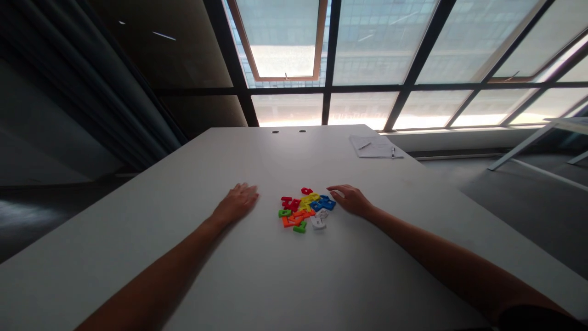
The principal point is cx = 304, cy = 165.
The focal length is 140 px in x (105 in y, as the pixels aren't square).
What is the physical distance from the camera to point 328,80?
52.77 inches

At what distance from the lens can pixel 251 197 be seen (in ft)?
1.486

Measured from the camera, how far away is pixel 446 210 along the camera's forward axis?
0.431 metres

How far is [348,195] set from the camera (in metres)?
0.407

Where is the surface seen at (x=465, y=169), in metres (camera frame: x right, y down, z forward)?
(1.974, 0.068, 1.767)

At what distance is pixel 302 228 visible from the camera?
373 millimetres

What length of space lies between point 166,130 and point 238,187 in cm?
164.0

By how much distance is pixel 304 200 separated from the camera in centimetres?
45.6

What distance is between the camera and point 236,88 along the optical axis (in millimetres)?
1339

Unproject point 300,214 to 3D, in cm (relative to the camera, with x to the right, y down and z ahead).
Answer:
(-1.6, 18.7, 41.2)

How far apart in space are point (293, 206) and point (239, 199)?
0.163 metres

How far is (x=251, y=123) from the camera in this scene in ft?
5.440

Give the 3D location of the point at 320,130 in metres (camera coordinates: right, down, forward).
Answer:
(0.105, -0.331, 1.043)

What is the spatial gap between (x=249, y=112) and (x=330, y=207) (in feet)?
5.168

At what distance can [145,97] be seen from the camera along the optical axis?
48.89 inches
